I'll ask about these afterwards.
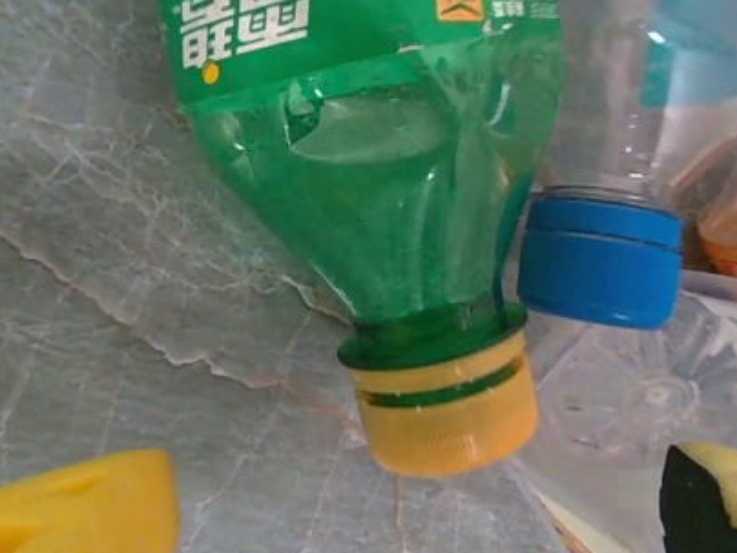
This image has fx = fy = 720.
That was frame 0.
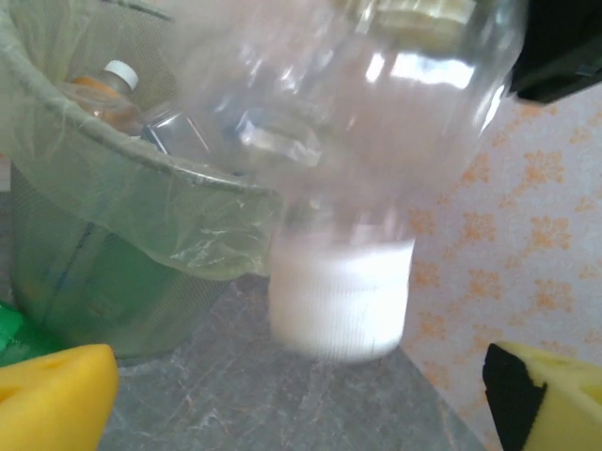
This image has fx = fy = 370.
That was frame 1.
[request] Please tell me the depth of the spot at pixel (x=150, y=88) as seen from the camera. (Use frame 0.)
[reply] About 0.130 m.
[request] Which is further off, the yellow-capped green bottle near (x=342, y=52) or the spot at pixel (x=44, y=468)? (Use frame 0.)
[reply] The spot at pixel (x=44, y=468).
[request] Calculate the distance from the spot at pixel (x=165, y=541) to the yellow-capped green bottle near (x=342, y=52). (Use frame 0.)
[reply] About 0.066 m.
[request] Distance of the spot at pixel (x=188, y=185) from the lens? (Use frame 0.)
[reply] About 0.135 m.
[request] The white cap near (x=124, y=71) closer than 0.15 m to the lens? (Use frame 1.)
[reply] No.
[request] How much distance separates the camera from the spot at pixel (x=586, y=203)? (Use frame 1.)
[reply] About 0.487 m.
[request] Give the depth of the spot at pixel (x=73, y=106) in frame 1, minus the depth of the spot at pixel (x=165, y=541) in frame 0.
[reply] 0.095 m.
